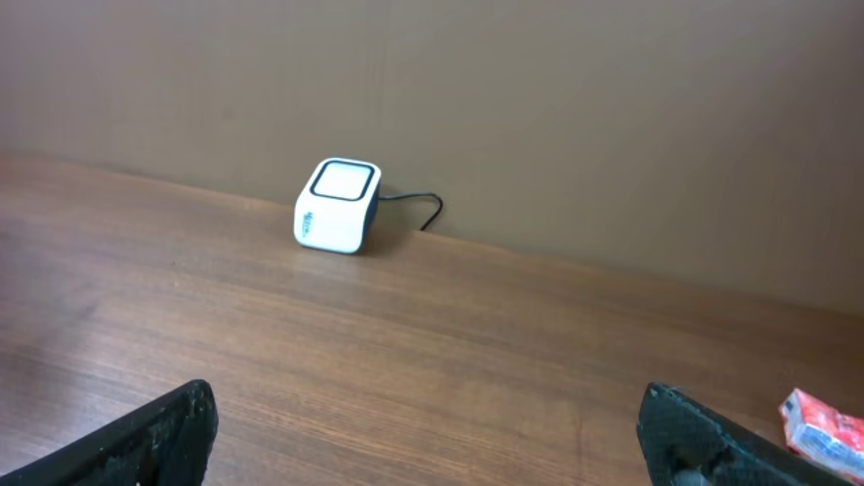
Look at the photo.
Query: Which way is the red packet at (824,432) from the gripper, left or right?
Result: right
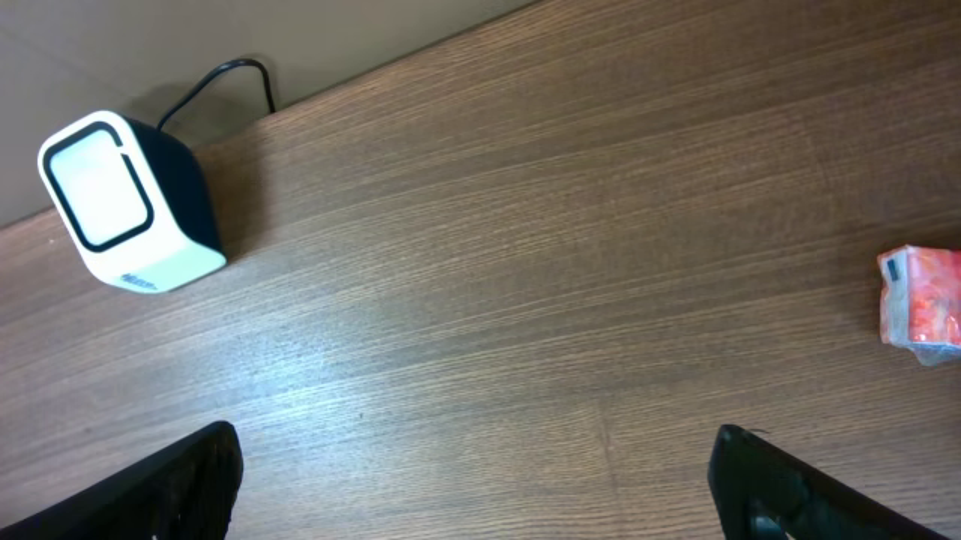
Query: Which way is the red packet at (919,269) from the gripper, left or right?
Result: right
